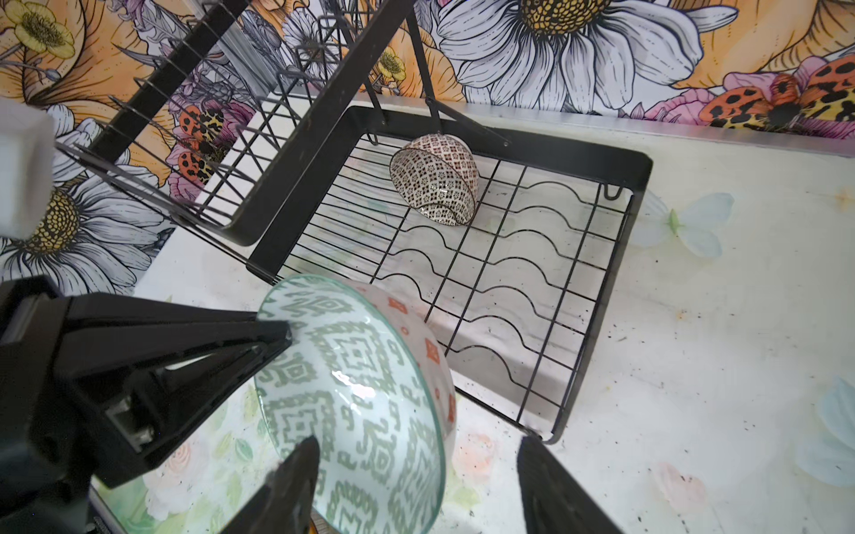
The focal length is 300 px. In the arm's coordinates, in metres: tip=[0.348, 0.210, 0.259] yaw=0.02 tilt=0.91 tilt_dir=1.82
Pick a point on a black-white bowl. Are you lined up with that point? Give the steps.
Black-white bowl: pixel (434, 178)
Going straight down, the gripper lands at: (432, 448)
Error right in the image ≈ -0.026 m
Error up in the image ≈ 0.253 m
Image right, in the arm's axes = (cos(yaw), sin(yaw)) = (cos(0.02), sin(0.02)) = (1.000, 0.020)
Image up, in the arm's axes = (-sin(yaw), cos(yaw)) = (-0.020, 1.000)
Move = error right × image right + error up × image up = -0.026 × (1.000, 0.020) + 0.253 × (-0.020, 1.000) = (-0.031, 0.252) m
Goal = tip + move = (0.348, 0.210) + (-0.031, 0.252) = (0.317, 0.462) m
Distance to move = √((-0.031)² + 0.252²) = 0.254 m
Lined up (within 0.02 m)? 0.254 ≥ 0.02, so no
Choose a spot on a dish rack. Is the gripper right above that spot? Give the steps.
Dish rack: pixel (642, 170)
Going straight down, the gripper lands at: (432, 448)
Error right in the image ≈ 0.187 m
Error up in the image ≈ 0.228 m
Image right, in the arm's axes = (cos(yaw), sin(yaw)) = (cos(0.02), sin(0.02)) = (1.000, 0.020)
Image up, in the arm's axes = (-sin(yaw), cos(yaw)) = (-0.020, 1.000)
Move = error right × image right + error up × image up = 0.187 × (1.000, 0.020) + 0.228 × (-0.020, 1.000) = (0.182, 0.232) m
Goal = tip + move = (0.348, 0.210) + (0.182, 0.232) = (0.530, 0.442) m
Distance to move = √(0.182² + 0.232²) = 0.295 m
Lined up (within 0.02 m)? 0.295 ≥ 0.02, so no
